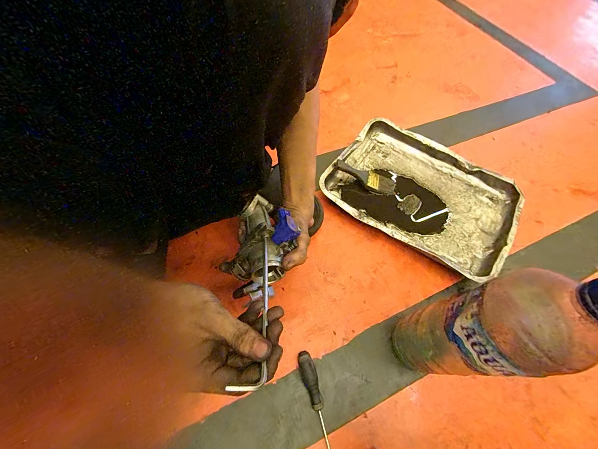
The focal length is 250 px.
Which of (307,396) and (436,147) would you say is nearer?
(307,396)

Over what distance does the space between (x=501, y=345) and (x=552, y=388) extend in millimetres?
355

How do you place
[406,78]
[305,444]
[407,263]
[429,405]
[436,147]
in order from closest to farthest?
1. [305,444]
2. [429,405]
3. [407,263]
4. [436,147]
5. [406,78]

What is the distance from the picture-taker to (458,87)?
2.733 ft

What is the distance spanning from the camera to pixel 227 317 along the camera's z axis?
0.217 meters

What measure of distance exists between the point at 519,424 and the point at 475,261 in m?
0.257

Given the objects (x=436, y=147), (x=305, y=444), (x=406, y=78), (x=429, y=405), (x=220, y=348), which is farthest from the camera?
(x=406, y=78)

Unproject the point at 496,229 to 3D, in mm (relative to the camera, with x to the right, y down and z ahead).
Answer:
(416, 10, 535)

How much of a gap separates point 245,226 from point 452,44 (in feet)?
3.694

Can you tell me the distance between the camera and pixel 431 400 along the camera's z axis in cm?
39.8

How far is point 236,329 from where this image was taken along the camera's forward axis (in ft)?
0.707

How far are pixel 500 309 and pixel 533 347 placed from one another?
0.109 feet

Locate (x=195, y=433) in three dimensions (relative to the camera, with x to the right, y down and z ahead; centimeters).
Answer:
(-14.9, 30.0, 36.5)

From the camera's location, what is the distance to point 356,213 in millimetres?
531

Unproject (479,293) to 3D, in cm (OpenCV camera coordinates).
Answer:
(17.7, 6.8, 24.9)

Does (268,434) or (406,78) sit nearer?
(268,434)

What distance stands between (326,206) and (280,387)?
0.349 m

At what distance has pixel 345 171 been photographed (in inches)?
22.76

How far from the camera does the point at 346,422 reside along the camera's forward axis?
0.372 metres

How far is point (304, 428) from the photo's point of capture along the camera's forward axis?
36.7 centimetres

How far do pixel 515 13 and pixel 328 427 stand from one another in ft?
7.102

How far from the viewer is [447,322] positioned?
0.911 ft

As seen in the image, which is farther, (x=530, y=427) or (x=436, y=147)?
(x=436, y=147)
